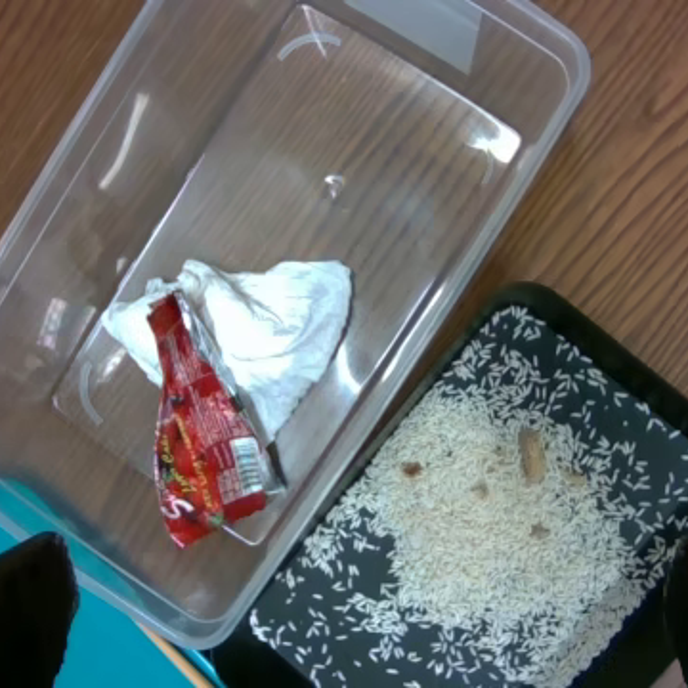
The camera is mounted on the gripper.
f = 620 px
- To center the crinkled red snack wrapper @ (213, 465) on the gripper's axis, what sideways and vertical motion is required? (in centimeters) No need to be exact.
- In the gripper's frame, pointing the fingers straight at the crinkled red snack wrapper @ (213, 465) calls for a shift of 9 cm left and 13 cm down.
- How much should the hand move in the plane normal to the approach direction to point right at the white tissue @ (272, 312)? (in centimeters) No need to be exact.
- The in-plane displacement from the gripper axis to the white tissue @ (272, 312) amounts to 5 cm left and 6 cm down.
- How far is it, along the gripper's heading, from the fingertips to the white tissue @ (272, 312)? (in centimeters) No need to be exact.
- The approach-axis offset between the TCP and the white tissue @ (272, 312) is 25 cm.
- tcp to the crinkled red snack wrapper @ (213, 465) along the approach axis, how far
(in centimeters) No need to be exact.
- For the fingertips to be even with the crinkled red snack wrapper @ (213, 465), the arm must advance 21 cm.
